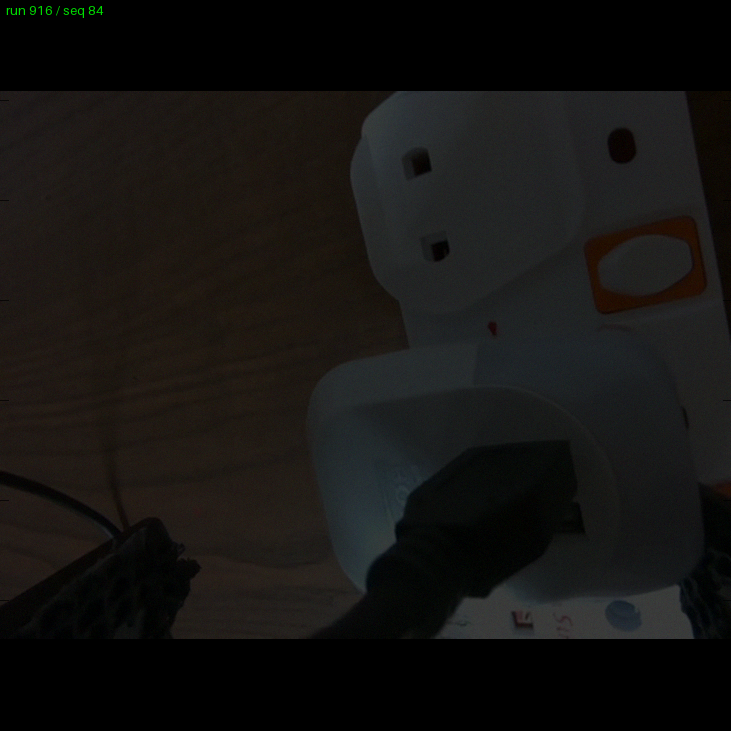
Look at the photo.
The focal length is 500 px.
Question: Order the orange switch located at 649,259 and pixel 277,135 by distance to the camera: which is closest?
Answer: The orange switch located at 649,259.

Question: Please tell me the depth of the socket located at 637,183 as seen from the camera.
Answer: 9.0 cm.

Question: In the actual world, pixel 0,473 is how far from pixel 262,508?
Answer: 9.1 cm.

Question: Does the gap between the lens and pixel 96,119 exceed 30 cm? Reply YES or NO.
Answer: NO.

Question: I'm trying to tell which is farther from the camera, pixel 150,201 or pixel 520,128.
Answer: Pixel 150,201.

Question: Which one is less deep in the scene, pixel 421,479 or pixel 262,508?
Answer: Pixel 421,479.

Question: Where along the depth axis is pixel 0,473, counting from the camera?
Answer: 18.2 cm.

